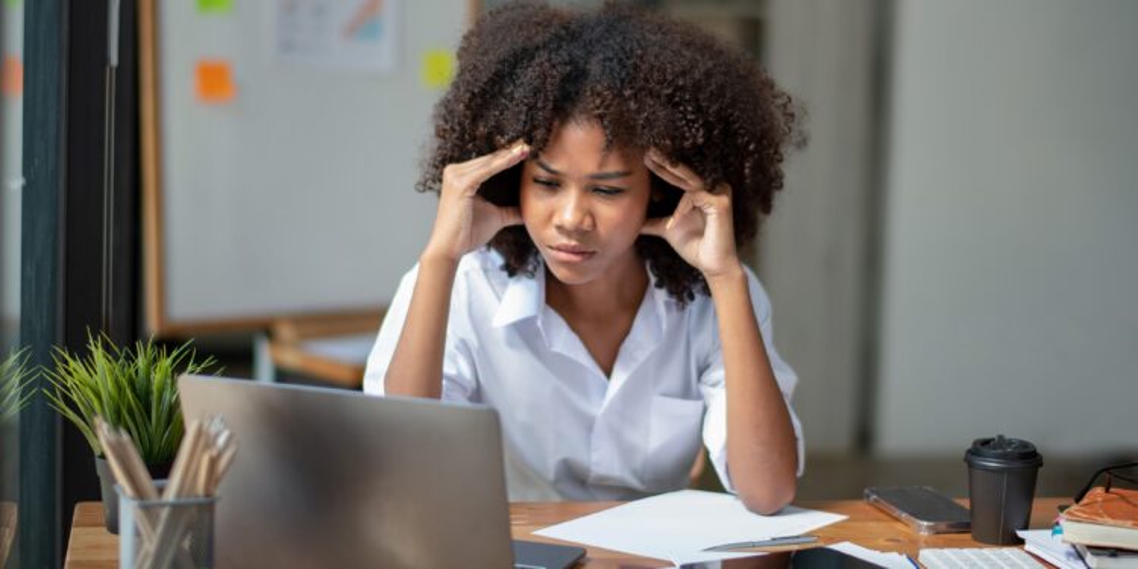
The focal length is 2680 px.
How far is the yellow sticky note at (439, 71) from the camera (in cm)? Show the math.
Edge pixels: (437, 48), (437, 89)
True size across the line of sight ≈ 7.9 cm
Size in the image = 89 − 48 = 41 px
Distance from the camera = focal length × true size ÷ size in the image = 2680 × 7.9 ÷ 41 = 516.4 cm
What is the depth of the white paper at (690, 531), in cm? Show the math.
Edge pixels: (542, 537), (823, 511)
True size across the line of sight ≈ 34.3 cm
Size in the image = √((823 − 542)² + (537 − 511)²) = 282 px
Distance from the camera = focal length × true size ÷ size in the image = 2680 × 34.3 ÷ 282 = 326.0 cm
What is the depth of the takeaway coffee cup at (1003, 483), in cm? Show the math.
Edge pixels: (1001, 434), (1001, 545)
True size across the line of sight ≈ 13.3 cm
Size in the image = 545 − 434 = 111 px
Distance from the camera = focal length × true size ÷ size in the image = 2680 × 13.3 ÷ 111 = 321.1 cm
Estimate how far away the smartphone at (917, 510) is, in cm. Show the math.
Edge pixels: (876, 507), (967, 507)
True size across the line of sight ≈ 11.4 cm
Size in the image = 967 − 876 = 91 px
Distance from the camera = focal length × true size ÷ size in the image = 2680 × 11.4 ÷ 91 = 335.7 cm
